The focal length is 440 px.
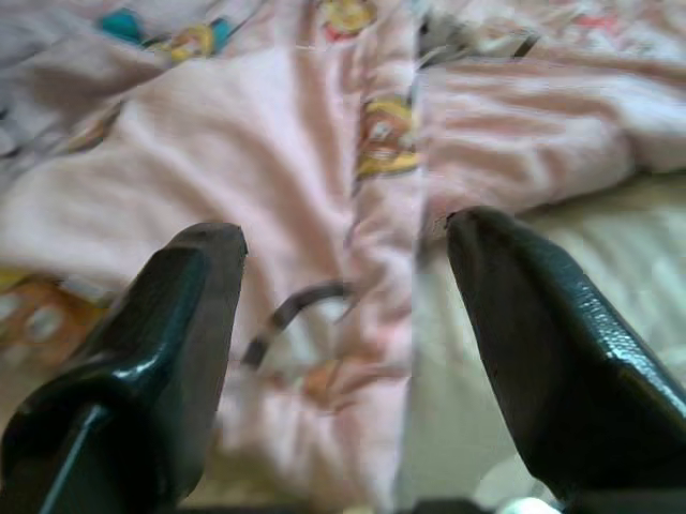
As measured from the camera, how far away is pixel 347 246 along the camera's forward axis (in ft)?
0.835

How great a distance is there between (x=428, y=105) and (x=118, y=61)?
0.253 meters

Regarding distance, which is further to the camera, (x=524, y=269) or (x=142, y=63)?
(x=142, y=63)

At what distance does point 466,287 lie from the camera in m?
0.096

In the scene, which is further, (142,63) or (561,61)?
(561,61)

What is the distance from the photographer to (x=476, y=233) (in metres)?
0.089

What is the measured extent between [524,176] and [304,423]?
0.221 meters

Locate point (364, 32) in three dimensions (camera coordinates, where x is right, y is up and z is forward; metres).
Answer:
(0.022, 0.192, 0.374)

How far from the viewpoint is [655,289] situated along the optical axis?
11.30 inches

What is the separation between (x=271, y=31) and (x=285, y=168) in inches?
10.48

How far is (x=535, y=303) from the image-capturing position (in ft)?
0.214

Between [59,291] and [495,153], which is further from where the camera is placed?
[495,153]

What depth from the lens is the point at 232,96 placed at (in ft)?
0.940

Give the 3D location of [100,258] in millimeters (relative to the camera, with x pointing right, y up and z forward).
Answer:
(-122, -4, 217)

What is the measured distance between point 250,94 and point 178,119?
53 millimetres

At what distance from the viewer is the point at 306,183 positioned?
261 mm

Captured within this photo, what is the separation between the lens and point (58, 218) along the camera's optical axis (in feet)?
0.733

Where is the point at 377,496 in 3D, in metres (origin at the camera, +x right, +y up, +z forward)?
(0.018, -0.115, 0.200)

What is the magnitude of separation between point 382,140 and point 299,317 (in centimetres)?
13.7

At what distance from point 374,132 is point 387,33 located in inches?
4.52

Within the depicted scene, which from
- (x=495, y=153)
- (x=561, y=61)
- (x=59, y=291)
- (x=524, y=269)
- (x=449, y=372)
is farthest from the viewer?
(x=561, y=61)

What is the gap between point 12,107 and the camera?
32.5 cm

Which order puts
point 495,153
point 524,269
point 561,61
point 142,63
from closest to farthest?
point 524,269
point 495,153
point 142,63
point 561,61
